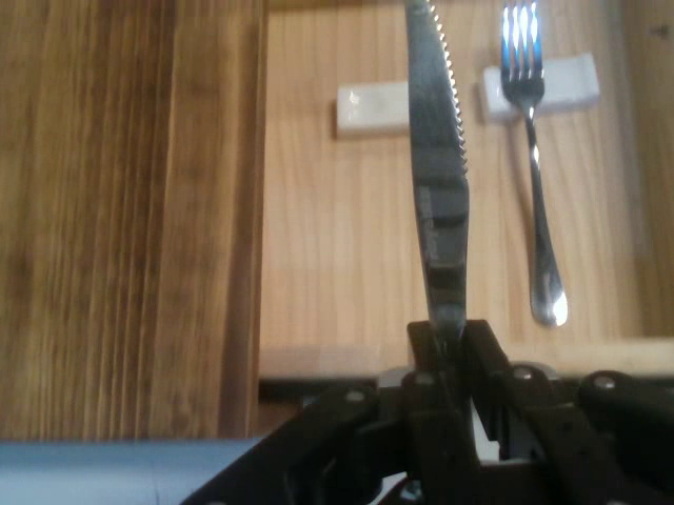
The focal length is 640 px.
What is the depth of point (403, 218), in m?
0.432
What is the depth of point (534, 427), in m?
0.111
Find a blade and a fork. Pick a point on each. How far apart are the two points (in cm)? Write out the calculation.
Blade: pixel (438, 160), depth ≈ 16.2 cm
Fork: pixel (522, 84), depth ≈ 42.1 cm
Difference in the image plane ≈ 12.9 cm
Depth difference = 42.1 − 16.2 = 25.9 cm
Total distance = √(difference in the image plane² + depth difference²) = √(12.9² + 25.9²) = 28.9 cm
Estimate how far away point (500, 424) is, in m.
0.137
